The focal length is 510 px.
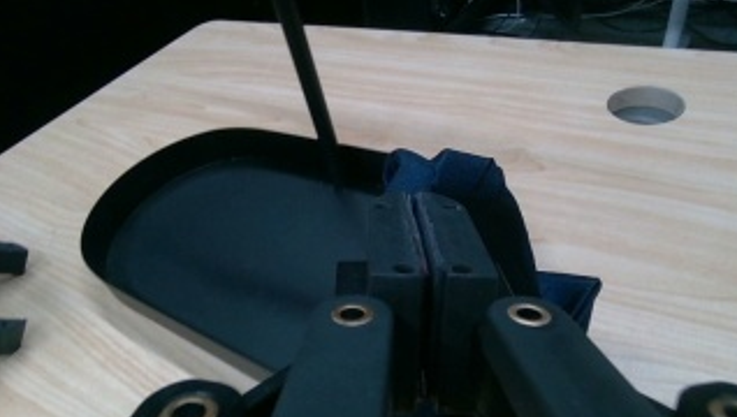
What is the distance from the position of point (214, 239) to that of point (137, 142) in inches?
7.35

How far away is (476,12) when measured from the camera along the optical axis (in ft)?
5.96

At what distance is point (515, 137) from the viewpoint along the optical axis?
36.0cm

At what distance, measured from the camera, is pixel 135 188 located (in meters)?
0.38

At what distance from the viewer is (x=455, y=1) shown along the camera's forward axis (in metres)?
1.84

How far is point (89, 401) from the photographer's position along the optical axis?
0.27 m

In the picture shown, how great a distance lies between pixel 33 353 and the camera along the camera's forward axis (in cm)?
30.4

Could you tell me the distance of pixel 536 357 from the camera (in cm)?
6.1

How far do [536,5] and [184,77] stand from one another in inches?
65.52

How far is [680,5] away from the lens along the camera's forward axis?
1382 mm

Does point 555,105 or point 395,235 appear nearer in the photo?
point 395,235

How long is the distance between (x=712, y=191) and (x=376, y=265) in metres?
0.28

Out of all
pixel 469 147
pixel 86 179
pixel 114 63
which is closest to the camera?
pixel 469 147

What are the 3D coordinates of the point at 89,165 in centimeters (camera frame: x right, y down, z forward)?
(-25.3, -3.9, 45.6)

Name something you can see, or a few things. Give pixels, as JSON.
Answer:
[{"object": "blue fabric", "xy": [460, 179]}]

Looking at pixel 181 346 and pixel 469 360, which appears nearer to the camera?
pixel 469 360

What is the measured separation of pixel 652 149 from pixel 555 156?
0.06m

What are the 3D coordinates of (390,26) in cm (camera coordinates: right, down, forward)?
(7.8, -63.2, 176.1)
